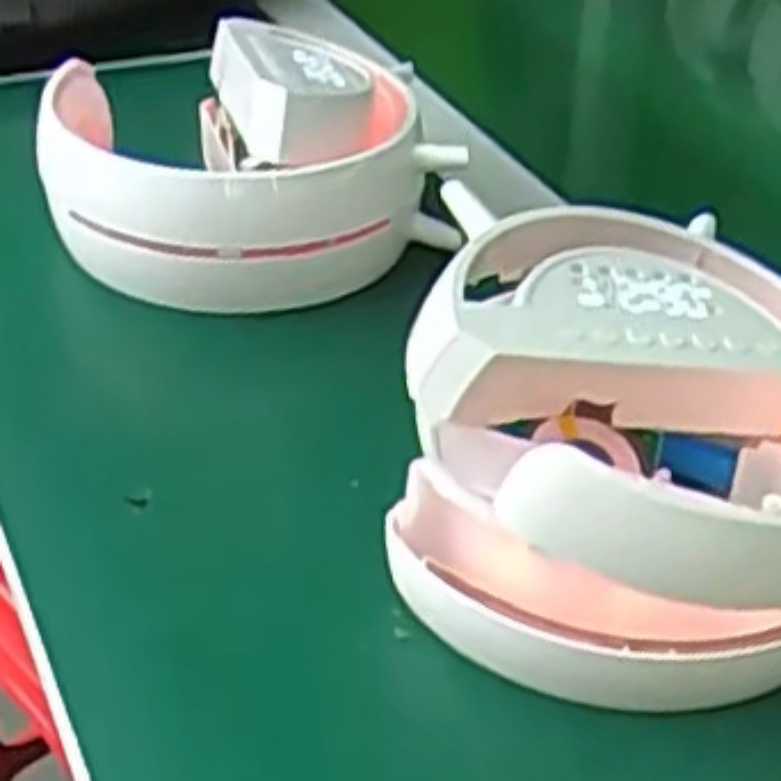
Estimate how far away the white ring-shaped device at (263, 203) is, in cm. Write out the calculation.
Endpoints: (34, 158), (467, 158)
Physical size ≈ 18.8 cm
Size in the image = 467 - 34 = 433 px
Focal length ≈ 1380 px
Depth = focal length · physical size / size in the image = 1380 · 18.8 / 433 = 59.9 cm
